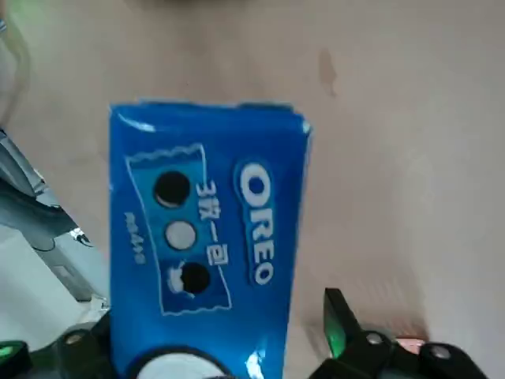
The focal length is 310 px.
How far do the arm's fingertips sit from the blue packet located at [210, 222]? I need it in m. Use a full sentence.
The gap between the jaw tips and the blue packet located at [210, 222] is about 0.085 m.
